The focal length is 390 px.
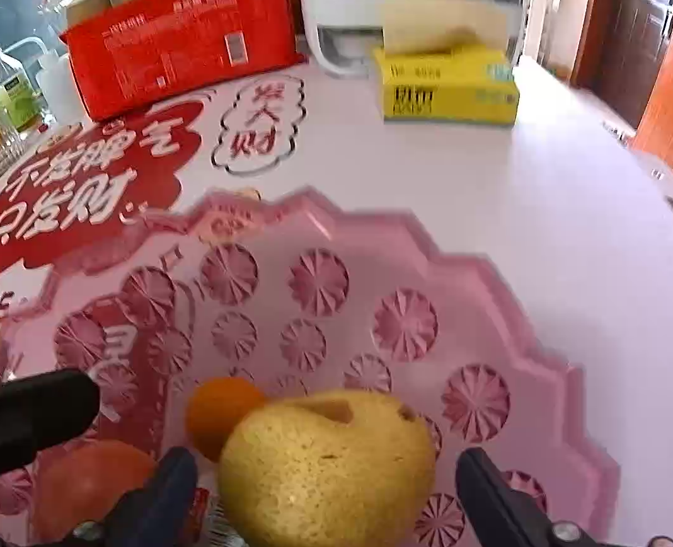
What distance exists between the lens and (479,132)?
337mm

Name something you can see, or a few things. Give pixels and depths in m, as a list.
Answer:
- pear (327, 477): 0.088 m
- pink tray (477, 322): 0.138 m

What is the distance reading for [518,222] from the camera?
0.845ft

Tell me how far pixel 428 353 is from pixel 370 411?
0.156ft

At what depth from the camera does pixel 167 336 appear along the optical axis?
0.18m

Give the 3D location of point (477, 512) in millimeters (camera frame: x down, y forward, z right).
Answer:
(63, 84, 39)

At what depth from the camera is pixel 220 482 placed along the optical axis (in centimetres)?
9.8

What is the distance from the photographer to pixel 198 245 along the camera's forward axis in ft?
0.58

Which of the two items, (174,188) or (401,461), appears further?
(174,188)

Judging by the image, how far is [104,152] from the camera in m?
0.37

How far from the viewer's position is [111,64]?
37.3 cm

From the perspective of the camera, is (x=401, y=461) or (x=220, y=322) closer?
(x=401, y=461)

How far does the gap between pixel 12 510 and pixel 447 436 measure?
0.664ft

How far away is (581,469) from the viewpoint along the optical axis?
0.304ft

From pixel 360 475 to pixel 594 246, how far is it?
0.834 ft

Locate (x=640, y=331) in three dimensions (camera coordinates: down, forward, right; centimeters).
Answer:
(2.7, 19.7, 20.4)

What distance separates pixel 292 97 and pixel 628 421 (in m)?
0.42

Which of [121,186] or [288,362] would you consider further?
[121,186]
